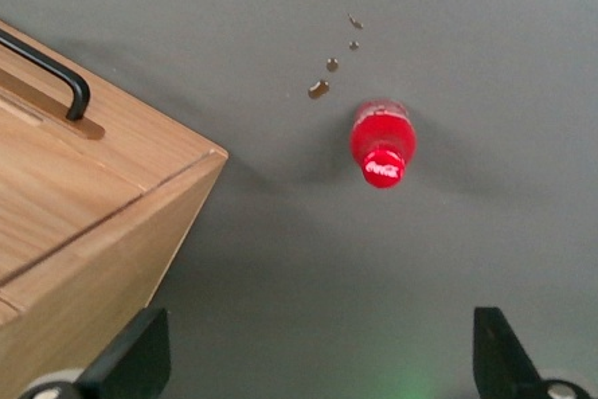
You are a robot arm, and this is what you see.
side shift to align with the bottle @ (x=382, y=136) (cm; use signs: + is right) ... 3.3
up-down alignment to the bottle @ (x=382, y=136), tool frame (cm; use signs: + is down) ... -2.8
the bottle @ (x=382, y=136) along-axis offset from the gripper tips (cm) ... 22.2
